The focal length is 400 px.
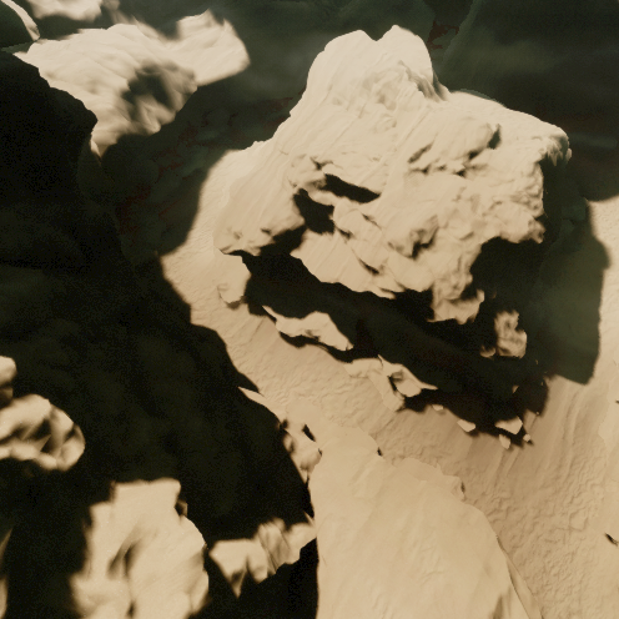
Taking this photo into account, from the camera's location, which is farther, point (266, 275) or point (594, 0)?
point (594, 0)

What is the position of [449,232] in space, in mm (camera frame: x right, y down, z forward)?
(5884, -3156, 16839)

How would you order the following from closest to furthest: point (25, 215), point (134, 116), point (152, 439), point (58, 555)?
point (58, 555)
point (152, 439)
point (25, 215)
point (134, 116)

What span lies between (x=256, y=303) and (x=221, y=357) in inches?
128

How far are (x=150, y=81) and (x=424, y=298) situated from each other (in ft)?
80.6

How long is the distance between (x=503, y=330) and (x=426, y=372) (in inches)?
145

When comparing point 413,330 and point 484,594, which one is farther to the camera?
point 413,330

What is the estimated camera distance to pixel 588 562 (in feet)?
45.7

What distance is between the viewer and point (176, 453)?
10.0 metres

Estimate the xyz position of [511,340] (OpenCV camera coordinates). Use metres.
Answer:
(8.56, 1.34, 16.75)

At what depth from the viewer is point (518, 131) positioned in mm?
19465

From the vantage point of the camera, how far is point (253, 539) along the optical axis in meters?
9.61

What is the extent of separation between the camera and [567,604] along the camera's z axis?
43.6ft

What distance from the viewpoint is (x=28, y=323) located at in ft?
35.0

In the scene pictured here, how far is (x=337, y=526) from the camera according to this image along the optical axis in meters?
10.9

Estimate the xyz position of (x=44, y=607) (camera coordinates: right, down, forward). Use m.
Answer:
(-4.37, 4.92, 6.37)

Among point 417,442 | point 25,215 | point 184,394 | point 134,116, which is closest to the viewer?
point 184,394

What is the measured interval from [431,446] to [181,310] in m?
13.9

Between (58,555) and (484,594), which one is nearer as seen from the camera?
(58,555)

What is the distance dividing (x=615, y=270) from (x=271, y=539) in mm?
21763

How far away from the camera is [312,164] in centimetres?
1865

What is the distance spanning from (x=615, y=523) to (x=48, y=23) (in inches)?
1602

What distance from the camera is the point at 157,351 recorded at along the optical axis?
1267 cm
